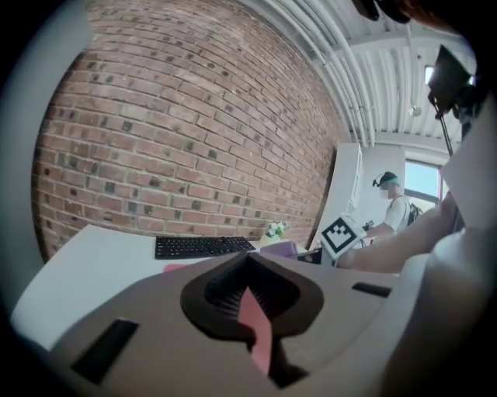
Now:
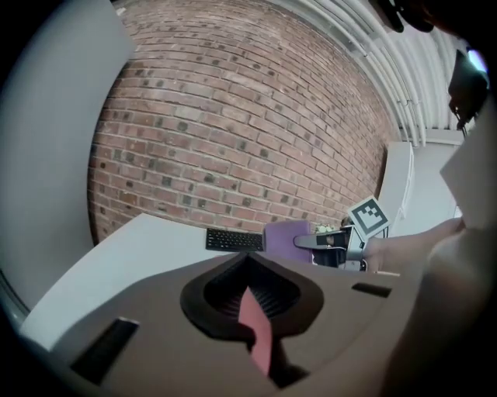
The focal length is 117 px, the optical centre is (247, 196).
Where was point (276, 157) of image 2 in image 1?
[226, 158]
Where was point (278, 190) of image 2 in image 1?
[229, 191]
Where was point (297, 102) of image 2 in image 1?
[249, 104]
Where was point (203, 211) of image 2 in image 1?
[151, 218]
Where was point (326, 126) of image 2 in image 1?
[276, 128]
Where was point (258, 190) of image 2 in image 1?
[207, 192]
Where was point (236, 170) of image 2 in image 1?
[183, 173]
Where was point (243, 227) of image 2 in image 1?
[195, 231]
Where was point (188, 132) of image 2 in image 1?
[132, 132]
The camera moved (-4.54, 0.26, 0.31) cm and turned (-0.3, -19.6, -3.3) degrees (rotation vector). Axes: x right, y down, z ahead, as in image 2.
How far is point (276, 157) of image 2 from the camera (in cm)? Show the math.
In image 1: (226, 158)
Lens distortion: small
Corrected for the turn = (226, 158) rotated by (0.3, 19.6, 3.3) degrees = (269, 157)
Parallax in x = 269 - 276 = -7 px, too small to triangulate
Estimated depth: about 51.9 cm
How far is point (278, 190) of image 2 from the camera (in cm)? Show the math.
In image 1: (229, 191)
Lens distortion: small
Corrected for the turn = (229, 191) rotated by (0.3, 19.6, 3.3) degrees = (270, 190)
Parallax in x = 270 - 278 = -8 px, too small to triangulate
Estimated depth: about 56.2 cm
